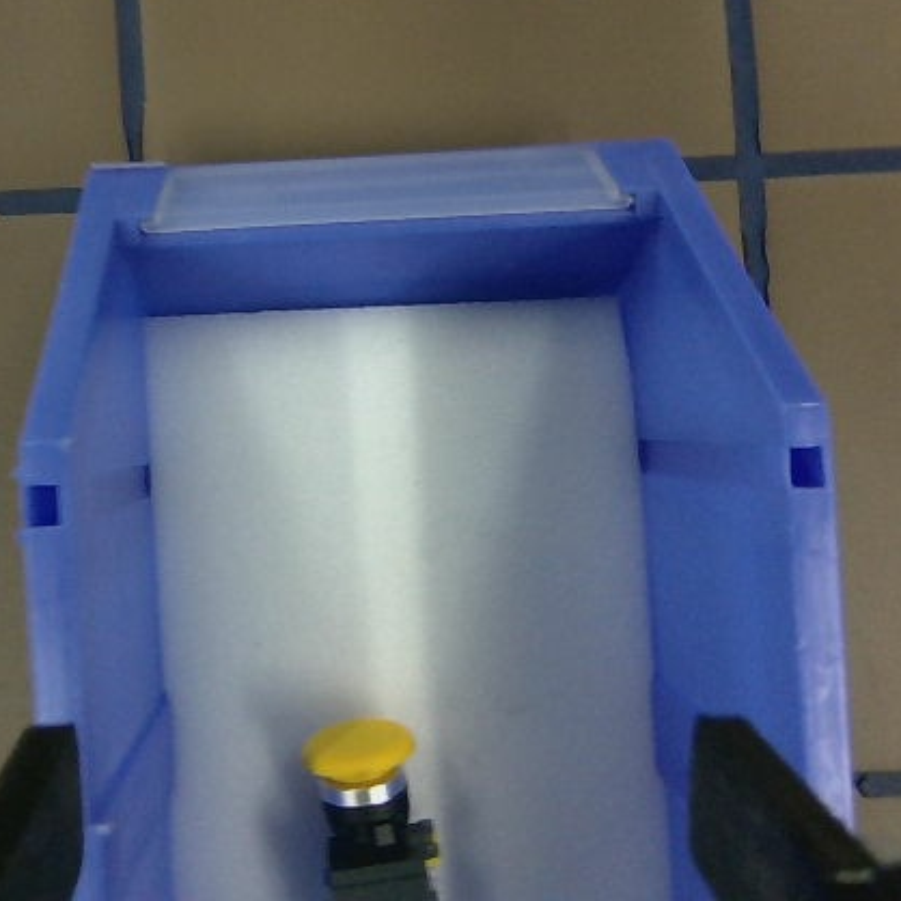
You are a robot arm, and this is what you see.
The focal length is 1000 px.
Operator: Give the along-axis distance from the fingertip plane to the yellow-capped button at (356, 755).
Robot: Still 171mm.
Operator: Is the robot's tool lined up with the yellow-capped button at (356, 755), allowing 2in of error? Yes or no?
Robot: No.
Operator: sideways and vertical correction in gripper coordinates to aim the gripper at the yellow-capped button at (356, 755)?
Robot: Move 4mm right and 85mm down.
